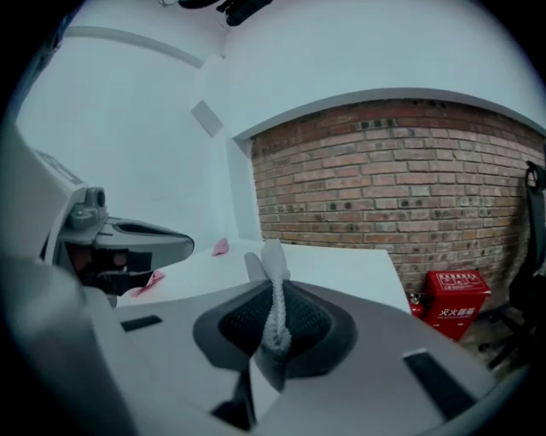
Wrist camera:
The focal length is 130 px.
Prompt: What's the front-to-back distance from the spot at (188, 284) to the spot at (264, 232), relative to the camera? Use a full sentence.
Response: The difference in camera distance, the spot at (264, 232) minus the spot at (188, 284), is 58.7 centimeters.

